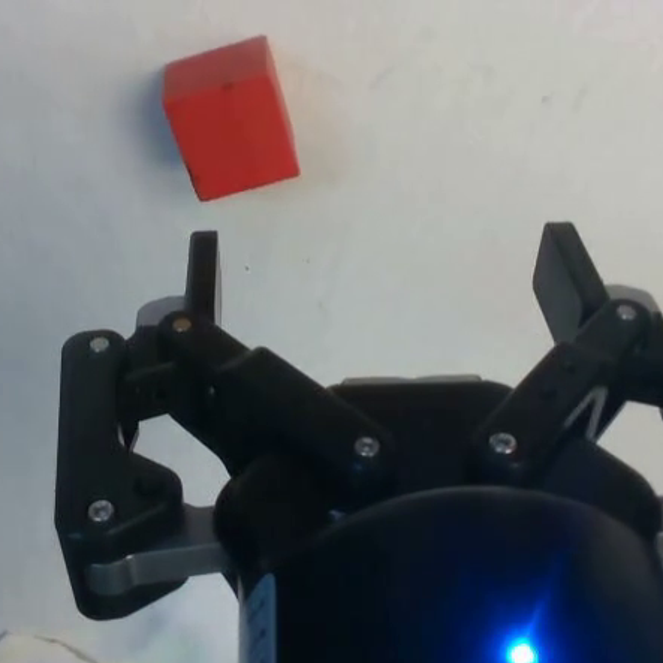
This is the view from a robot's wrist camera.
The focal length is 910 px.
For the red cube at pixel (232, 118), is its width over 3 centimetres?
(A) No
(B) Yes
(B) Yes
